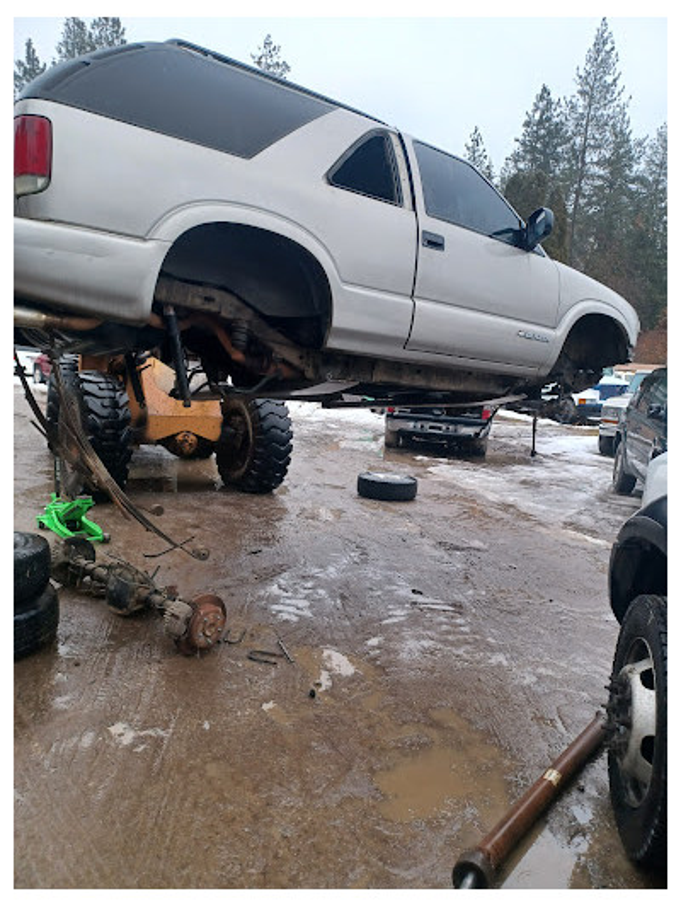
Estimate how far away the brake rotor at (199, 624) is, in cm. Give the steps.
Edge pixels: (214, 594), (195, 654)
Physical size ≈ 30.0 cm
Apparent size = √((214 − 195)² + (654 − 594)²) = 63 px
Focal length ≈ 640 px
Distance = focal length × physical size / apparent size = 640 × 30.0 / 63 = 304.8 cm
